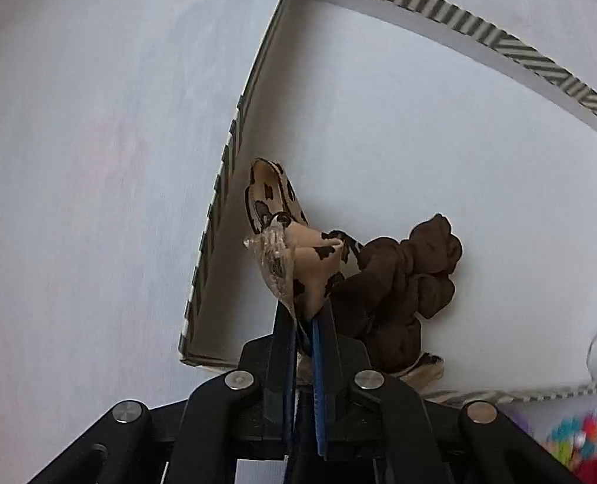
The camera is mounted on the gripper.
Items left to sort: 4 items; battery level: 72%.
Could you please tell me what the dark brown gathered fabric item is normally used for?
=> It is normally used for tying back or holding hair.
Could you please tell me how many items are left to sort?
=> There are 4 items left to sort.
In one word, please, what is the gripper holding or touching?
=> Scrunchie
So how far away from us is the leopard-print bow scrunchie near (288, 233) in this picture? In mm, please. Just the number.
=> 107
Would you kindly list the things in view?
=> In view are a black gripper, a shallow white box with striped edges, a brown scrunchie with animal-print fabric, and something colourful at the lower right, all over a pale surface.
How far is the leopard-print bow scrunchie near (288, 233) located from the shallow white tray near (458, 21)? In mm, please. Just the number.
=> 189
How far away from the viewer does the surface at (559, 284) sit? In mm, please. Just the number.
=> 193
